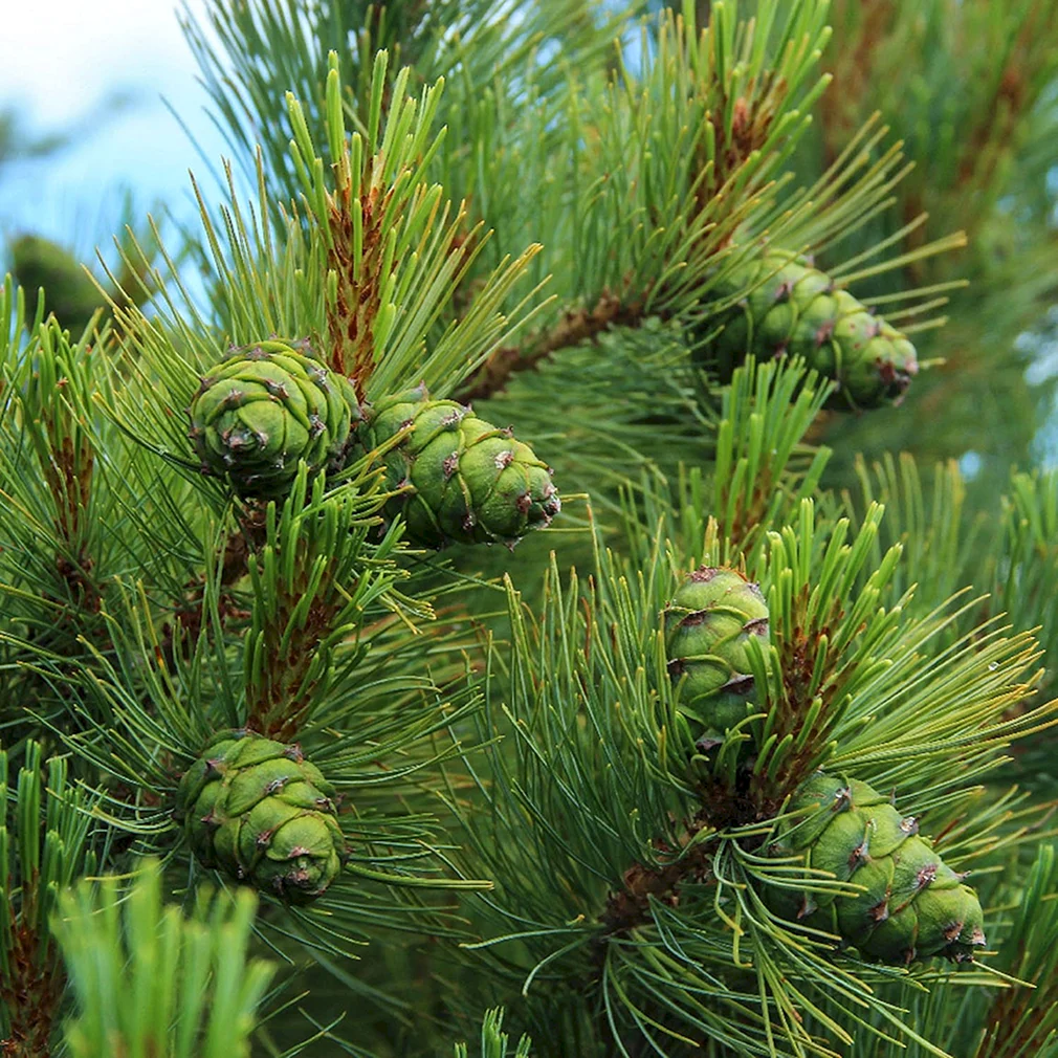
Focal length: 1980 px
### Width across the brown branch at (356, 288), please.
1.3 centimetres.

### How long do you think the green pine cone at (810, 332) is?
7.6 centimetres.

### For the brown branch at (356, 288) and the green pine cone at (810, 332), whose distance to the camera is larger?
The green pine cone.

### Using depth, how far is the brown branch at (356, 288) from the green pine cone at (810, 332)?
19.0 centimetres.

